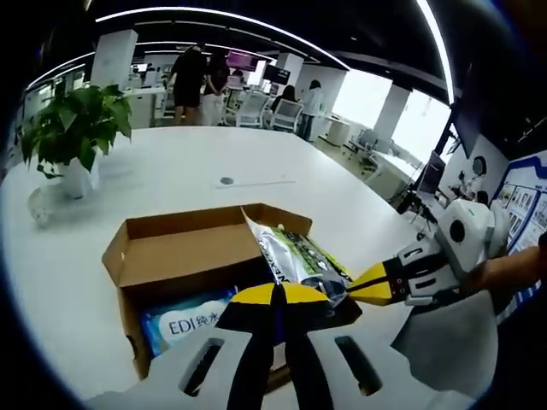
whether the blue packet @ <191, 320> is farther from the viewer than pixel <333, 87>
True or false? false
Could you work out the distance between the blue packet @ <191, 320> and pixel <308, 167>? Say it as you would aloud. seventy-three centimetres
For this image, is the camera closer to pixel <320, 304> or not, when compared with pixel <279, 154>? True or false? true
Given pixel <308, 167> and pixel <322, 138>, return the one farther from the camera. pixel <322, 138>
